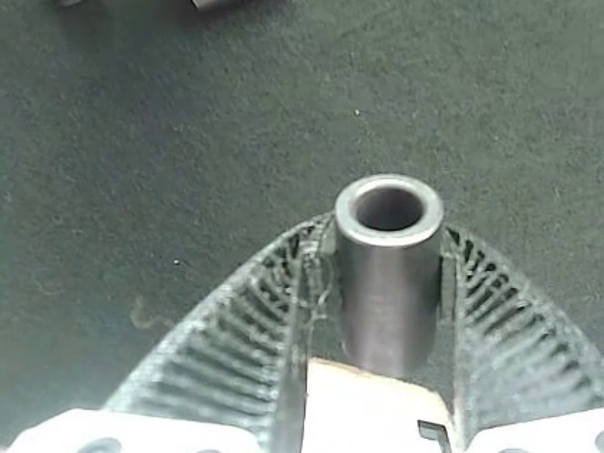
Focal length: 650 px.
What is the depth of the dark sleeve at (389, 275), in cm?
12.4
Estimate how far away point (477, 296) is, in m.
0.11
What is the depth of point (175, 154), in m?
0.26
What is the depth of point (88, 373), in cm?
25.4
